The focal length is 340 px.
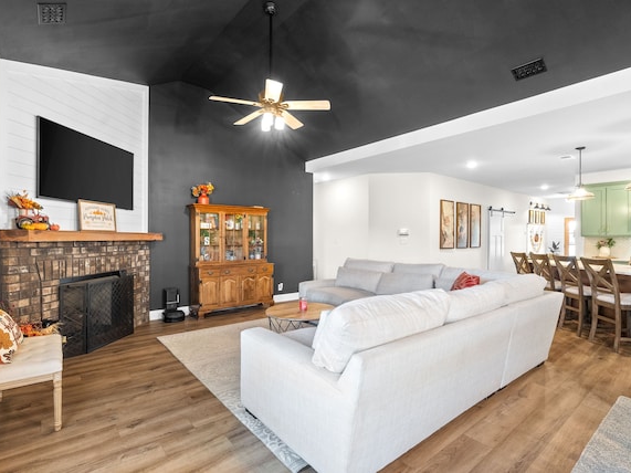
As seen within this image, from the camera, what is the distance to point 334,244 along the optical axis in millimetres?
8157

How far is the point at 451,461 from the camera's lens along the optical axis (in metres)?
1.90

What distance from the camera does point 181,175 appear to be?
17.5ft

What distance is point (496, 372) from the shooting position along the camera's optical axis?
8.31 feet

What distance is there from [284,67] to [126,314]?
152 inches

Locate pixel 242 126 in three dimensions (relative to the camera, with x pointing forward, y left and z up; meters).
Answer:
(6.03, 1.30, 1.95)

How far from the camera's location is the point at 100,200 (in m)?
4.23

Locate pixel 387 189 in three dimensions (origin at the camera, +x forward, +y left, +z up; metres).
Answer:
(7.29, -1.54, 1.01)

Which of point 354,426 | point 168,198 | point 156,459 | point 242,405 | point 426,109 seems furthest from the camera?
point 168,198

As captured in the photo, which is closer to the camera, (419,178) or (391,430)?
(391,430)

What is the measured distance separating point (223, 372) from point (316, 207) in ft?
19.7

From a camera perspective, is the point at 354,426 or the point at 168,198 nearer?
the point at 354,426

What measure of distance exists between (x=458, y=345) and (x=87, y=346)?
144 inches

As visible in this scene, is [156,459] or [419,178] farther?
[419,178]

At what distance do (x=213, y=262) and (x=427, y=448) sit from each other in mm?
4071

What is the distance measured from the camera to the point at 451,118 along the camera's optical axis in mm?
4370

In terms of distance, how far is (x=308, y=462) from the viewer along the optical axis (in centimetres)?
175

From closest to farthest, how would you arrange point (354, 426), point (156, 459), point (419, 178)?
point (354, 426) → point (156, 459) → point (419, 178)

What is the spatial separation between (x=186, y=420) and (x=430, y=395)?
1632mm

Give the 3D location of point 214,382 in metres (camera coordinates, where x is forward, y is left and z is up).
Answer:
(2.88, 0.85, -1.24)

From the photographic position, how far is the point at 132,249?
4601mm

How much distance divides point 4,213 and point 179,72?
9.54 ft

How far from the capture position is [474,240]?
813 centimetres
